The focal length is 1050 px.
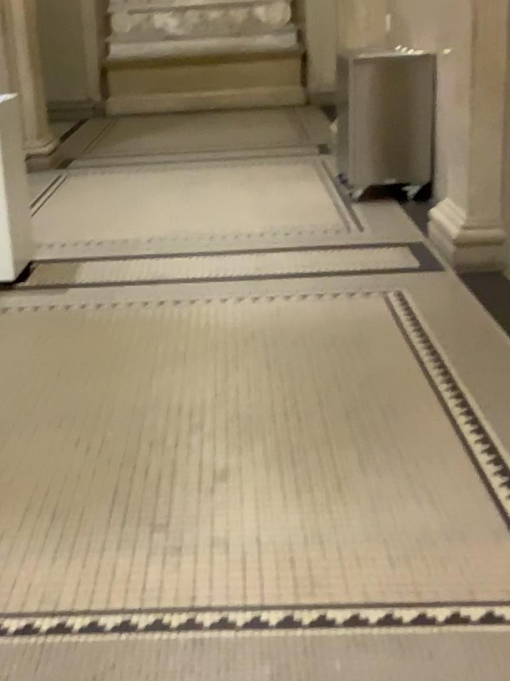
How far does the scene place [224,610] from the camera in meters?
2.63

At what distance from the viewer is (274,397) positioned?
3.98 m

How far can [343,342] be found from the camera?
453cm

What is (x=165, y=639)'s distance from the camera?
2513 millimetres

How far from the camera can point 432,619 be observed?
2575 mm

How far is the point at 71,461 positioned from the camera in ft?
11.5

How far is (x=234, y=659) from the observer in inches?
95.8

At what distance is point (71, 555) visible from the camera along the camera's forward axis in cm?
290

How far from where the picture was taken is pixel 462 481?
329 centimetres
